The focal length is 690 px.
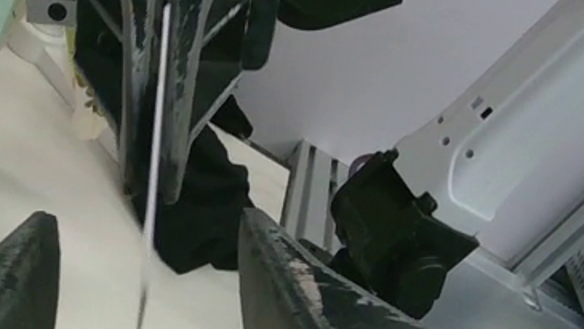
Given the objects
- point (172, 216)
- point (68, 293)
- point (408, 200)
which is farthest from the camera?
point (172, 216)

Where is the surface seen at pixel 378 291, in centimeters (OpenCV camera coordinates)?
(5.4, 8.3, 47.8)

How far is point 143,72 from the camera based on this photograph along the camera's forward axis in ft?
0.492

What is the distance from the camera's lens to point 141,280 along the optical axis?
465 millimetres

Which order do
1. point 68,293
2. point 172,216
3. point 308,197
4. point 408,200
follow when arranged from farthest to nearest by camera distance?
point 308,197 > point 172,216 > point 408,200 > point 68,293

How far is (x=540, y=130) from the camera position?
44.2 cm

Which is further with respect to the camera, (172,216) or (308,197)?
(308,197)

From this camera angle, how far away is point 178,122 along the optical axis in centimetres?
14.9

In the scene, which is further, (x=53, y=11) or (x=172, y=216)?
(x=172, y=216)

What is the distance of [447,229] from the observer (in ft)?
1.521

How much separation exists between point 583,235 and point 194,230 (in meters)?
0.479

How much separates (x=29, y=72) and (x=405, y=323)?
0.579 meters

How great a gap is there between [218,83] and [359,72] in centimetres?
59.8

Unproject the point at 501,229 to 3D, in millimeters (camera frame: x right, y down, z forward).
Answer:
(229, 72, 842)

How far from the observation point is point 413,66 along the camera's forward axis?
0.780 meters

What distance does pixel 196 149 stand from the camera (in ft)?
1.937

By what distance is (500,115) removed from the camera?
442 millimetres

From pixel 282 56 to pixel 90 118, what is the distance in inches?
10.65

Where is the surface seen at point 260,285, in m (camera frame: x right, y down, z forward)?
(-0.005, 0.018, 0.107)

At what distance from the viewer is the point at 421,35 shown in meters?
0.763

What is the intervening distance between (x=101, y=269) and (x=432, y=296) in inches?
8.72

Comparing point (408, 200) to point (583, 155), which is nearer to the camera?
point (408, 200)

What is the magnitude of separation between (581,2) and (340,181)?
0.398 metres
